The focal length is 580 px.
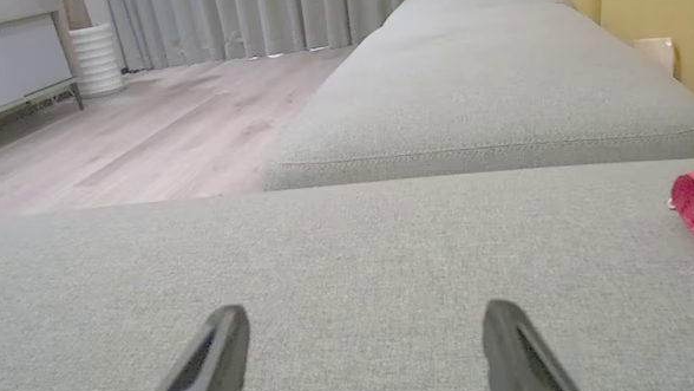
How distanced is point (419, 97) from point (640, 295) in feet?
1.74

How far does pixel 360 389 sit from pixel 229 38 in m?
4.08

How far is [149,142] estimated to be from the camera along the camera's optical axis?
231.0 cm

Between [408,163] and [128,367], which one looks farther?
[408,163]

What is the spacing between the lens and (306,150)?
2.365ft

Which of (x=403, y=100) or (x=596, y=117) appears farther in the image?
(x=403, y=100)

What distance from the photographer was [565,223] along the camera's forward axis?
0.34 meters

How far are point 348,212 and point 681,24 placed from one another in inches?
28.89

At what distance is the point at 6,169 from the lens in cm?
224.7

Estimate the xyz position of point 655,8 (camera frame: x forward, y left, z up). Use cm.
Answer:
(103.0, -53.1, 31.9)

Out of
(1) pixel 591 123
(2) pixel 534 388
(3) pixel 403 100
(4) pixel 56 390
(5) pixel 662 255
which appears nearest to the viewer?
(2) pixel 534 388

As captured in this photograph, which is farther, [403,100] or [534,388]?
[403,100]

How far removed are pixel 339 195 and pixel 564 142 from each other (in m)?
0.30

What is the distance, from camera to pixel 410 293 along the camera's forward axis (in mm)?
294

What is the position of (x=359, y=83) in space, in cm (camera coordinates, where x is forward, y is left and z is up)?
(91.1, -1.9, 16.7)

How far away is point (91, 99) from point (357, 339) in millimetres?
3557

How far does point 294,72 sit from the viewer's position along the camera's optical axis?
3244 mm

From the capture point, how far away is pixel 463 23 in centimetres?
128.2

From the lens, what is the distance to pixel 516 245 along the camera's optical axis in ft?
1.07

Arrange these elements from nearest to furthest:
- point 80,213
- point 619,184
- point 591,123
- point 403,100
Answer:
1. point 619,184
2. point 80,213
3. point 591,123
4. point 403,100

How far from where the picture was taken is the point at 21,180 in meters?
2.09

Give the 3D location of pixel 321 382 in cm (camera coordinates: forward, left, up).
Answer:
(24.3, 1.1, -8.1)

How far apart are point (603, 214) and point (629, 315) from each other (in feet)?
0.36
